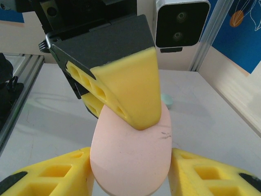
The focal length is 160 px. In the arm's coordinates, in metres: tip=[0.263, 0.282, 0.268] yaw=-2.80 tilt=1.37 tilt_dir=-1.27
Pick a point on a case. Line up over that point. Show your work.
Case: pixel (130, 159)
Spot straight below the gripper: (132, 155)
Gap right in the image ≈ -0.003 m
Gap up in the image ≈ -0.012 m
Image right, in the arm's axes = (cos(yaw), sin(yaw)) = (cos(-2.80), sin(-2.80)) = (-0.942, -0.335)
Image up, in the arm's axes = (-sin(yaw), cos(yaw)) = (0.335, -0.942)
Move = gap right × image right + gap up × image up = -0.003 × (-0.942, -0.335) + (-0.012) × (0.335, -0.942) = (-0.001, 0.012) m
Target = tip + move = (0.263, 0.282) + (-0.001, 0.012) = (0.262, 0.294) m
Length of the move = √((-0.001)² + 0.012²) = 0.012 m
Lined up before the move (within 0.02 m)? 0.012 < 0.02, so yes
